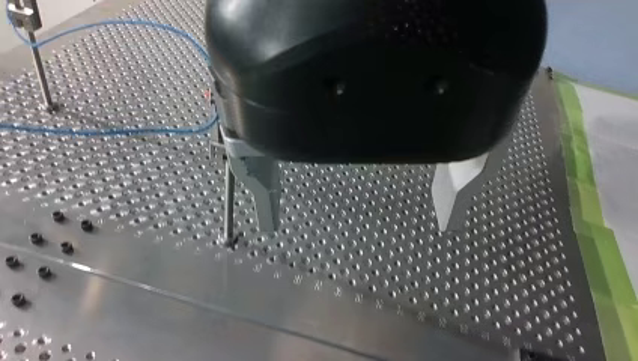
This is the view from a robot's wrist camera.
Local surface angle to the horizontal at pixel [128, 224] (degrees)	0
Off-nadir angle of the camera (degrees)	50
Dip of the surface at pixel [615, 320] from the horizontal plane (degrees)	1
